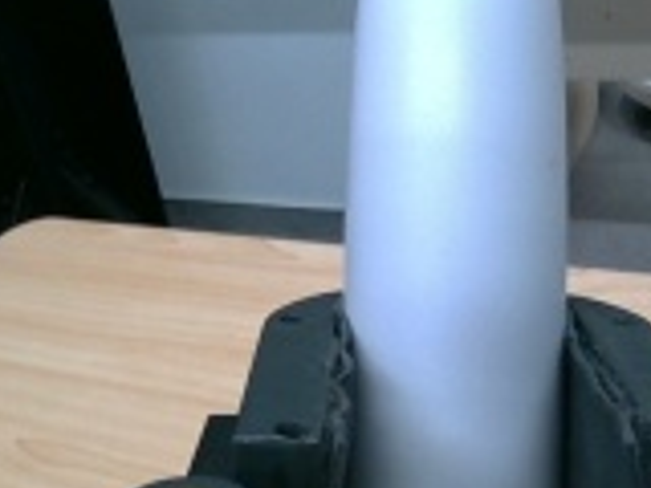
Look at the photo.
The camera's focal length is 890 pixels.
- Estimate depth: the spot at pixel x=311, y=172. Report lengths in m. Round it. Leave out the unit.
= 1.4
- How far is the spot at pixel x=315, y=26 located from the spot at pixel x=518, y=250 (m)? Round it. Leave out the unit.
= 1.3
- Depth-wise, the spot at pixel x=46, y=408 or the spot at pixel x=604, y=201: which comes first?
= spot at pixel x=46, y=408
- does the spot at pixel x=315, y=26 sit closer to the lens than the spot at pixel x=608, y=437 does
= No.
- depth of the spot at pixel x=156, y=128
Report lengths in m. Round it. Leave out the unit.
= 1.5
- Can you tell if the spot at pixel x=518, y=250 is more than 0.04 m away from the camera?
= Yes.
